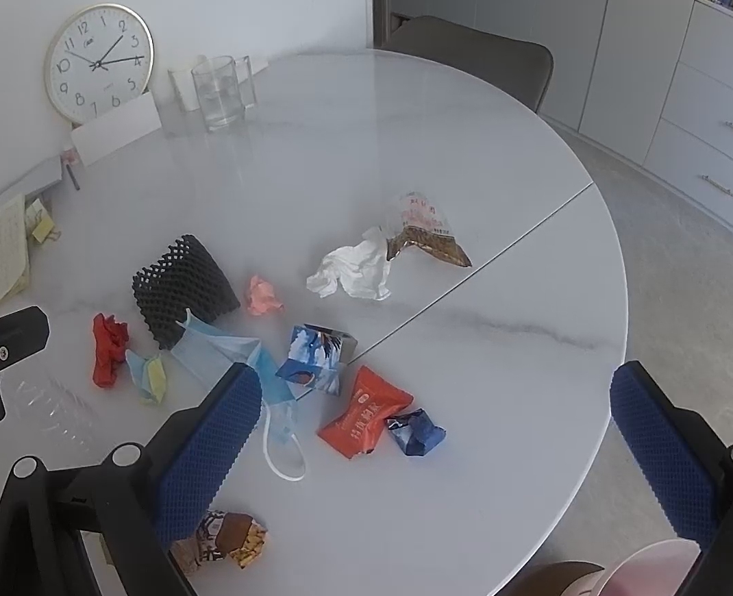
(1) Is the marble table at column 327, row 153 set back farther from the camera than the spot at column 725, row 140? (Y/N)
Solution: N
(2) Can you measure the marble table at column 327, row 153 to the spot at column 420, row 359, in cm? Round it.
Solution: 38 centimetres
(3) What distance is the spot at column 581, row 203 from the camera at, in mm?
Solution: 525 millimetres
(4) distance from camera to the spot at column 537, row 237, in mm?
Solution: 492 millimetres
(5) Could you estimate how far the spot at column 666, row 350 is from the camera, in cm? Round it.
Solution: 115 centimetres
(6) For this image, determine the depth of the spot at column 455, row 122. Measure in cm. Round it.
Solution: 67 centimetres
